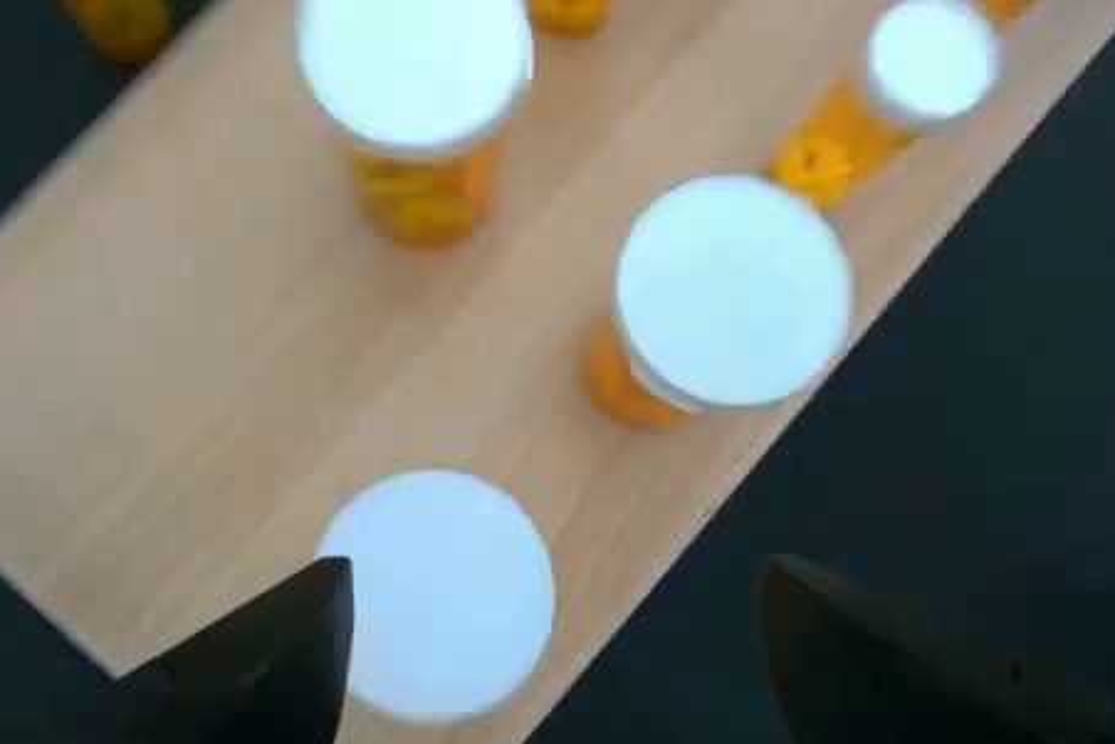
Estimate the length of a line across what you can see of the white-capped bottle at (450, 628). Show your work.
Actual span ≈ 4.5 cm
Opposite edges: (414, 473), (471, 716)
Span in pixels = sqrt((471 - 414)^2 + (716 - 473)^2) = 250 px
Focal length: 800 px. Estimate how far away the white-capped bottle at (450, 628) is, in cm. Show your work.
Distance from the camera = focal length * actual span / span in pixels = 800 * 4.5 / 250 = 14.4 cm
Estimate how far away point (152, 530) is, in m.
0.208
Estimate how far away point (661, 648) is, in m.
0.351
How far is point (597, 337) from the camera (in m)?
0.204
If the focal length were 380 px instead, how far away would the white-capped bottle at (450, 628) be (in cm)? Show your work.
Distance from the camera = focal length * actual span / span in pixels = 380 * 4.5 / 250 = 6.8 cm
